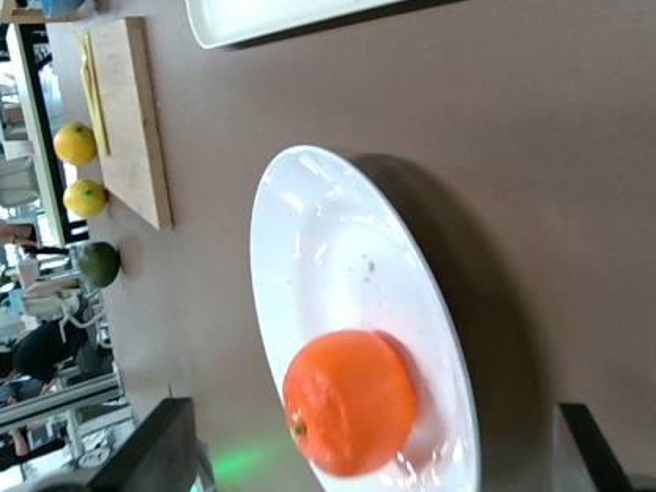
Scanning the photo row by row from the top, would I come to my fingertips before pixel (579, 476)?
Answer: yes
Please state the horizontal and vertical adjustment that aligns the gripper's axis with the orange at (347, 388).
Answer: left: 2.4 cm and down: 5.3 cm
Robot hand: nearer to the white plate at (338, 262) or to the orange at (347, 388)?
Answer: orange
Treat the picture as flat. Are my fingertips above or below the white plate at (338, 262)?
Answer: below
